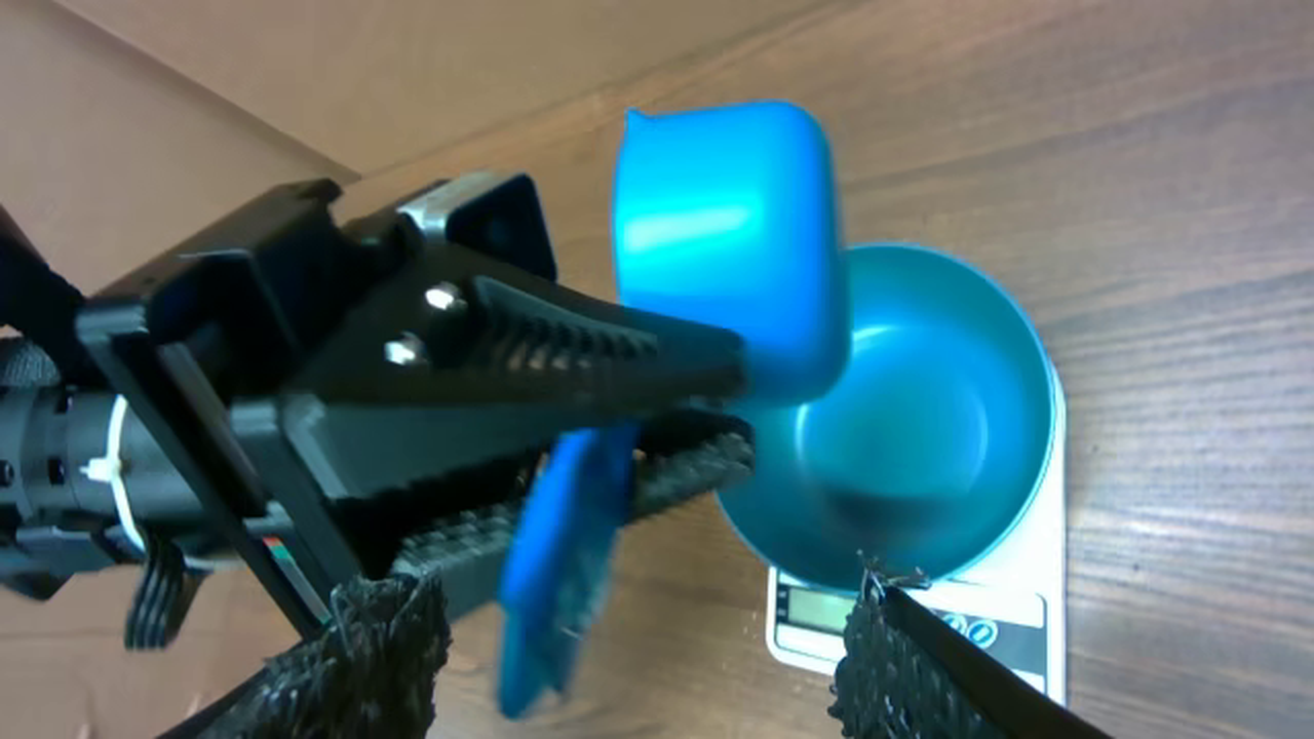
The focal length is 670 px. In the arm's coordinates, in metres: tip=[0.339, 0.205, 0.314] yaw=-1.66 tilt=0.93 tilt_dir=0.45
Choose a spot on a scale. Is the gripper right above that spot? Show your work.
Scale: pixel (1000, 598)
Going straight down, the gripper lands at: (996, 598)
Offset right in the picture ≈ 0.002 m
Offset up in the picture ≈ 0.000 m
Picture right, in the arm's axes = (cos(yaw), sin(yaw)) = (cos(-1.66), sin(-1.66)) = (-0.089, -0.996)
Picture up, in the arm's axes = (-sin(yaw), cos(yaw)) = (0.996, -0.089)
Move = offset right × picture right + offset up × picture up = 0.002 × (-0.089, -0.996) + 0.000 × (0.996, -0.089) = (0.000, -0.002) m
Target = tip + move = (0.339, 0.205) + (0.000, -0.002) = (0.339, 0.203) m
Length of the move = √(0.000² + (-0.002)²) = 0.002 m
Lined up (within 0.02 m)? 0.002 < 0.02, so yes
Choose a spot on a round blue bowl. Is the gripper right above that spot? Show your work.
Round blue bowl: pixel (906, 460)
Going straight down, the gripper lands at: (996, 598)
Offset right in the picture ≈ -0.031 m
Offset up in the picture ≈ 0.070 m
Picture right, in the arm's axes = (cos(yaw), sin(yaw)) = (cos(-1.66), sin(-1.66)) = (-0.089, -0.996)
Picture up, in the arm's axes = (-sin(yaw), cos(yaw)) = (0.996, -0.089)
Move = offset right × picture right + offset up × picture up = -0.031 × (-0.089, -0.996) + 0.070 × (0.996, -0.089) = (0.072, 0.025) m
Target = tip + move = (0.339, 0.205) + (0.072, 0.025) = (0.411, 0.230) m
Length of the move = √(0.072² + 0.025²) = 0.076 m
Lined up (within 0.02 m)? 0.076 ≥ 0.02, so no
